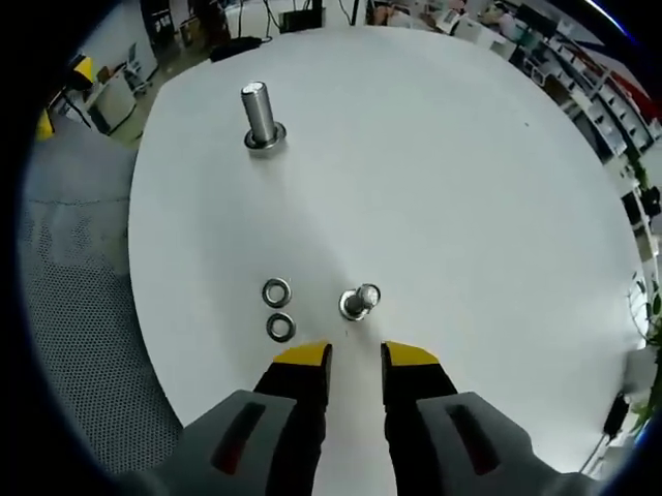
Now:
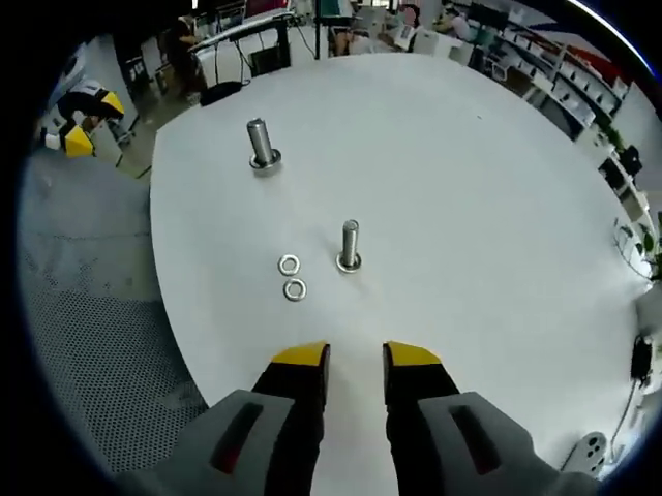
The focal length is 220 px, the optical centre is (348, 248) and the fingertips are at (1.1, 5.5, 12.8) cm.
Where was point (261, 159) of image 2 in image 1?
[258, 136]
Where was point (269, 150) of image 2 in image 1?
[270, 124]
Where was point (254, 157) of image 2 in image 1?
[252, 133]
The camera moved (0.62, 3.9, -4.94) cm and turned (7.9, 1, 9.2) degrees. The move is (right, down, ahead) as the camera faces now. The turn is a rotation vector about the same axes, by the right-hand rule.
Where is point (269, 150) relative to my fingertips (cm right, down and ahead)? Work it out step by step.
In image 1: (270, 124)
Lens distortion: noticeable, but triangulation still works here
With the camera's turn undone = (270, 124) rotated by (-7.9, -1, -9.2) degrees = (255, 174)
Disparity in y = 174 − 150 = 24 px
Pixels from centre = 174 − 248 = -74 px
Depth = (focal length × move down − pixels from centre × move ahead) ÷ disparity = (220 × 3.9 − (-74) × (-4.94)) ÷ 24 = (858 − 365.56) ÷ 24 = 492.44 ÷ 24 = 20.5 cm
Right of the camera ≈ -8.3 cm
Down from the camera ≈ -10.4 cm
From the fingertips = (right, down, depth) − fingertips = (-8.3, -10.4, 20.5) − (1.1, 5.5, 12.8) = (-9.4, -15.9, 7.7) cm
Between the fingers? no
